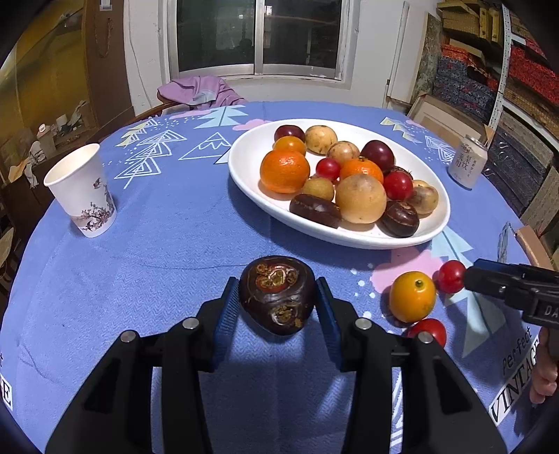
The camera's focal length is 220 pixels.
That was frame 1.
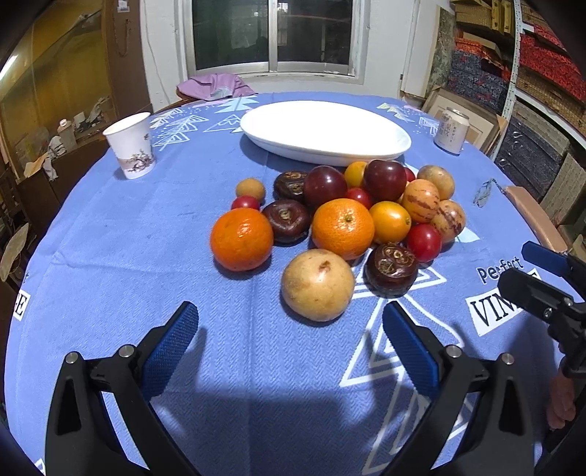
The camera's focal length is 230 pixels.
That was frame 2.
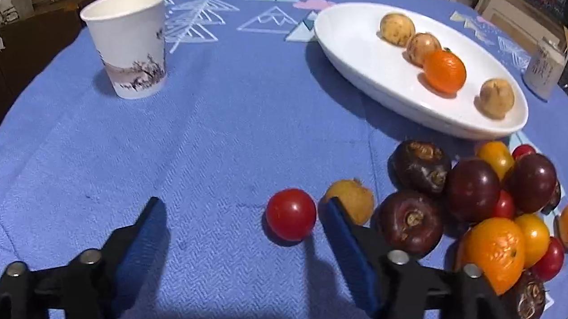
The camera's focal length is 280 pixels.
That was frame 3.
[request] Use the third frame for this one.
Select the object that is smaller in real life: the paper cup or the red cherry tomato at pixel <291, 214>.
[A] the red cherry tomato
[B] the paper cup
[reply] A
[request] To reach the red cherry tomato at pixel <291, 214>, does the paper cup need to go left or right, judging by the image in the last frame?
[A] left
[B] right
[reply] B
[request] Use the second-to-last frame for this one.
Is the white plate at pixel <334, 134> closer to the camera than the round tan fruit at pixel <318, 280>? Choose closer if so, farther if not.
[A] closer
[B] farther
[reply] B
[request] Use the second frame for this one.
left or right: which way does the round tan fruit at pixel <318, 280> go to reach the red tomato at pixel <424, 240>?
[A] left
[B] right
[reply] B
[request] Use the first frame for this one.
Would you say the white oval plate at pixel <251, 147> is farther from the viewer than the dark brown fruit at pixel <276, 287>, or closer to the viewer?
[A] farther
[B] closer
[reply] A
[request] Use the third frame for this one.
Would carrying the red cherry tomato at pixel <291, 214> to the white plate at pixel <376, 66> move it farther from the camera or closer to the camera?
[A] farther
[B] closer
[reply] A
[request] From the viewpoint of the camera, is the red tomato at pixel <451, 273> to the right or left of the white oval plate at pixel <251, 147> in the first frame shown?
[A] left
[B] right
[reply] B
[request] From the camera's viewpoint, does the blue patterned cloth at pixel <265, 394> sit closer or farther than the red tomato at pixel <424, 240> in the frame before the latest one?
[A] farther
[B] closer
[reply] B
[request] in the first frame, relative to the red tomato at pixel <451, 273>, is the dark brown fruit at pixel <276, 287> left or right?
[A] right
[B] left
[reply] B
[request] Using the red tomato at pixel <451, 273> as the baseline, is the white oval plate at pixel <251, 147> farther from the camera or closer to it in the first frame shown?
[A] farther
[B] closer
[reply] A
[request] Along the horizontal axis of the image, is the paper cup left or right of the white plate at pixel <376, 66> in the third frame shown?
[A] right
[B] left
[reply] B
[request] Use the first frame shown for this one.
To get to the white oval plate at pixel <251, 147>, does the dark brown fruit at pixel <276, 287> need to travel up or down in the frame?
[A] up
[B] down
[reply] A
